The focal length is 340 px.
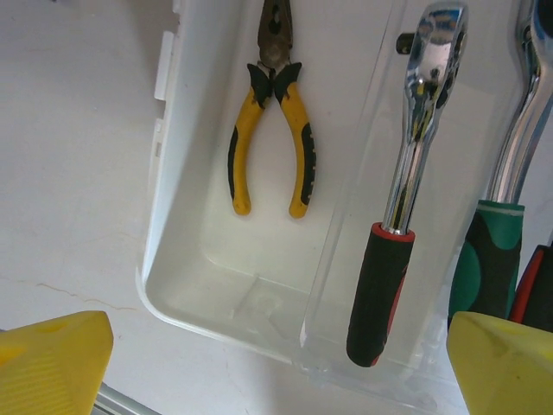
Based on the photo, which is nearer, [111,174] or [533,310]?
[533,310]

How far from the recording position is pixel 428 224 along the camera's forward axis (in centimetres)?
21.9

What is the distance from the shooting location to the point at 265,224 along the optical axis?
239mm

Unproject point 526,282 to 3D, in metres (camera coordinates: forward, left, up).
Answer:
(0.133, -0.100, -0.030)

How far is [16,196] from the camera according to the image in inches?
11.09

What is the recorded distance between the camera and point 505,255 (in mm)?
129

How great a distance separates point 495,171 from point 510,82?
3.82 inches

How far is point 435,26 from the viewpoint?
11.3cm

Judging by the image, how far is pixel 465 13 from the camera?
0.373 feet

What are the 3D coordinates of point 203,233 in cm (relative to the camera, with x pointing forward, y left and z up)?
(24.9, 5.2, -1.9)

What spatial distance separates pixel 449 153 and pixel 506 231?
0.299 feet

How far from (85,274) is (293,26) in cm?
25.1

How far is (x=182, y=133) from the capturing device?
0.591 ft

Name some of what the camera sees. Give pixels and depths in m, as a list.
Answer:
- red-and-black handle (537, 284): 0.132 m
- green grip (497, 242): 0.130 m

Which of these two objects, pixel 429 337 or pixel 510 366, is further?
pixel 429 337

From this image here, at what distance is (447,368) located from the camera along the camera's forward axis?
0.729 feet

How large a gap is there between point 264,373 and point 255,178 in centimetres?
15.5
